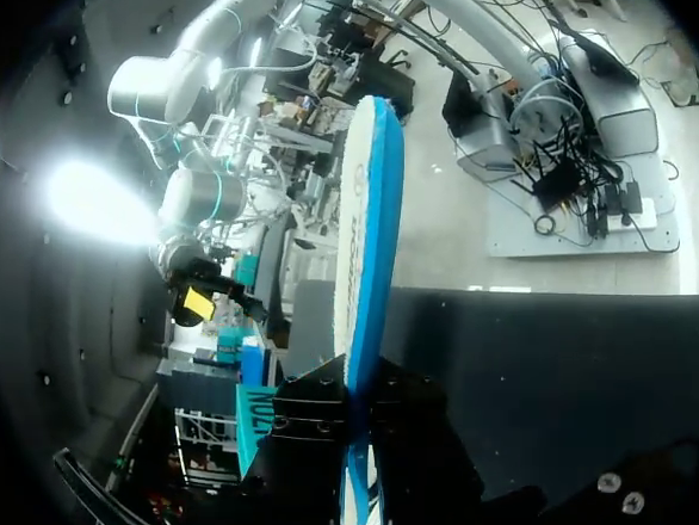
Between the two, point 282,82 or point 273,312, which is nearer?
point 273,312

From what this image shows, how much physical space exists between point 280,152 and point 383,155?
12.282 feet

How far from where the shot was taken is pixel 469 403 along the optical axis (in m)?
0.180

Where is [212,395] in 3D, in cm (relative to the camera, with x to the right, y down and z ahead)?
(-99.1, 95.1, 143.6)

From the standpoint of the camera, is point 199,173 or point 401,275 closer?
point 199,173

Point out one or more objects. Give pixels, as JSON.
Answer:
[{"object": "hard glare", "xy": [92, 203]}]

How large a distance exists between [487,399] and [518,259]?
0.840 metres

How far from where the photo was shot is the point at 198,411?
4.544 feet

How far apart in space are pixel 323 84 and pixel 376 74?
43.7 centimetres

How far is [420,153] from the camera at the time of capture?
1.538 meters

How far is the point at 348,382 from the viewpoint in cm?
8.2

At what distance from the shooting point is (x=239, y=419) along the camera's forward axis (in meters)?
0.462

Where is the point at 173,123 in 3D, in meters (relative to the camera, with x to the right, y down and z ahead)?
(-0.311, -0.244, 0.312)

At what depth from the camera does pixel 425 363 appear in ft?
0.799

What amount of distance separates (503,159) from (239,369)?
2.026 meters

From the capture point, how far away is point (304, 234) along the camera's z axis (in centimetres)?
138.5

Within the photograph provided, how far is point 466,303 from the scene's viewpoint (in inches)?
8.52

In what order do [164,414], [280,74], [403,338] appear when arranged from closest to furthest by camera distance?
[403,338] < [280,74] < [164,414]
